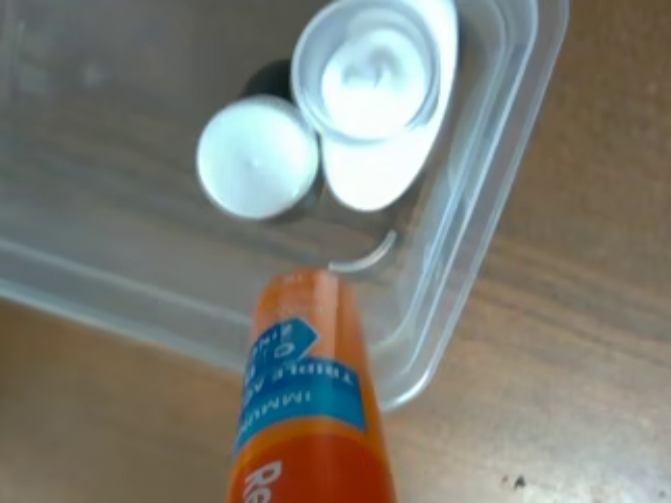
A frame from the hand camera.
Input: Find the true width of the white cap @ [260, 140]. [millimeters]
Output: ~31 mm.
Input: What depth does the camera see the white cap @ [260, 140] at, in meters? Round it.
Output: ~0.17 m.
